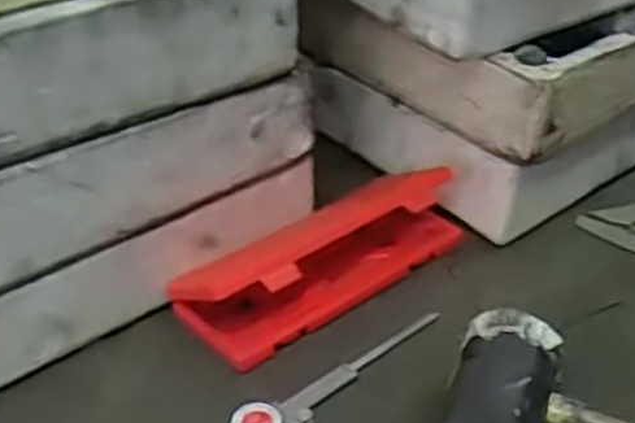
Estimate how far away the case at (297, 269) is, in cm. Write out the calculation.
Endpoints: (175, 314), (450, 178)
Real span ≈ 25.7 cm
Span in the image = √((450 − 175)² + (314 − 178)²) = 307 px
Focal length ≈ 840 px
Distance from the camera = focal length × real span / span in the image = 840 × 25.7 / 307 = 70.3 cm
